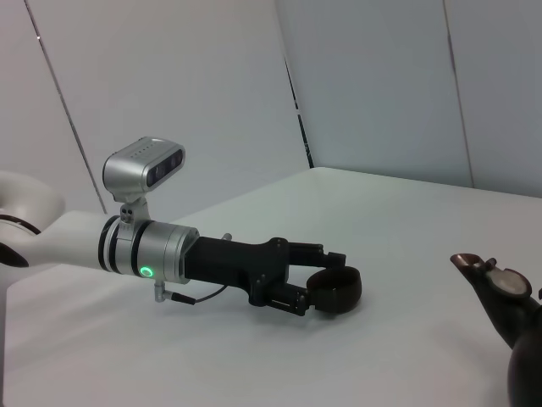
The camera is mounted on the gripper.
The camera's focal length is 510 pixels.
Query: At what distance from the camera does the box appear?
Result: Not visible.
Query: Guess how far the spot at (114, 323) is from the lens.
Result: Around 573mm.
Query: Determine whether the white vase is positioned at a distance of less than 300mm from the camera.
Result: White vase not visible.
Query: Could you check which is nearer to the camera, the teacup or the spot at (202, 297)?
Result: The teacup.
